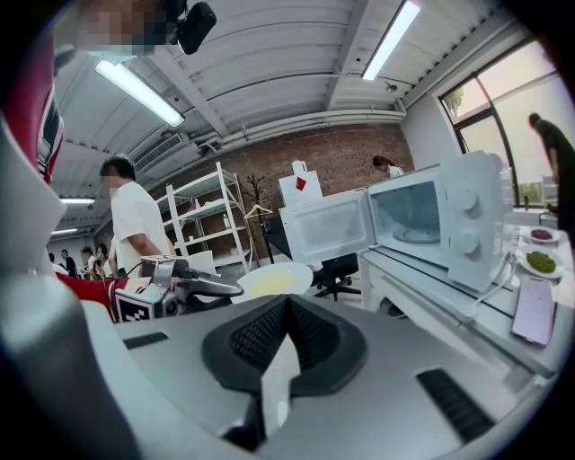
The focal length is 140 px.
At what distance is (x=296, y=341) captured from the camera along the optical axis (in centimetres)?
8.8

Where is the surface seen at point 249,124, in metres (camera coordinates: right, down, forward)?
(-0.671, -1.790, 2.017)

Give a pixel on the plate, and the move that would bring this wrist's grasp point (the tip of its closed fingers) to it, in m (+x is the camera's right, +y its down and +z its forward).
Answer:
[269, 280], offset (-0.027, 0.050, 0.136)

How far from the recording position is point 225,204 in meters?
1.708

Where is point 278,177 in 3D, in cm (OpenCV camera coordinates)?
(-15.4, -80.5, 217.4)

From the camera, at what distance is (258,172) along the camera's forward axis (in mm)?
2172

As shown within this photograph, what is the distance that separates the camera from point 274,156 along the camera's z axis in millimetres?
2150

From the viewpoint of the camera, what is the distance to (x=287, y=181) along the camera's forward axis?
1.643m

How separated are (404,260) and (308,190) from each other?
1.434m

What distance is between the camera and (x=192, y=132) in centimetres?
166.1

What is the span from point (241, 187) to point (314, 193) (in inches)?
50.31

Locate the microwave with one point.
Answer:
(430, 216)

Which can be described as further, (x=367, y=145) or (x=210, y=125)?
(x=367, y=145)

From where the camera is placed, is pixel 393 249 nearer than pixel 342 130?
Yes

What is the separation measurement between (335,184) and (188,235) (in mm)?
2795

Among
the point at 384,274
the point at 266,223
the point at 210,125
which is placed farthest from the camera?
the point at 210,125

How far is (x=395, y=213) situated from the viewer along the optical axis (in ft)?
1.539

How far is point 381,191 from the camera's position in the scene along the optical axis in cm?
38.8

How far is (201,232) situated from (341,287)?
7.592 feet
